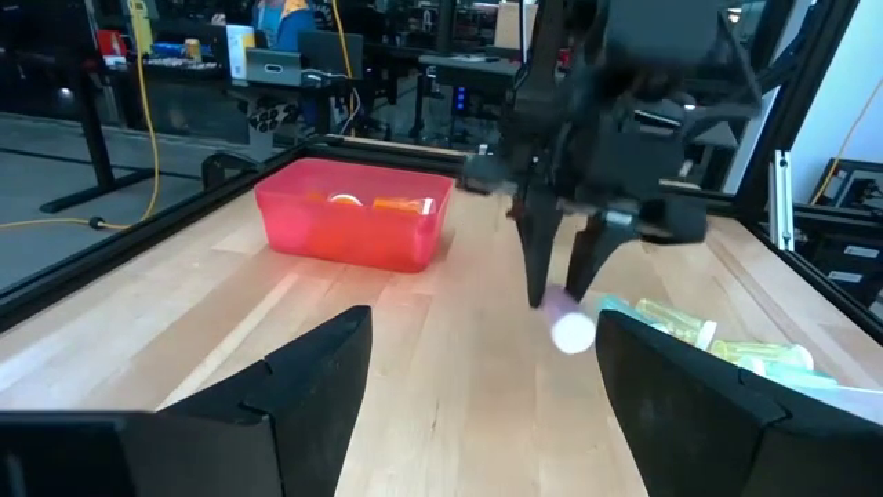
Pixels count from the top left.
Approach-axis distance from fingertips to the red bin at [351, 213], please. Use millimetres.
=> Approximately 306mm
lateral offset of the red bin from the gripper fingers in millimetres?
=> 99mm left
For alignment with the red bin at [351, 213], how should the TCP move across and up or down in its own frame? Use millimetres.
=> 99mm left and 52mm down
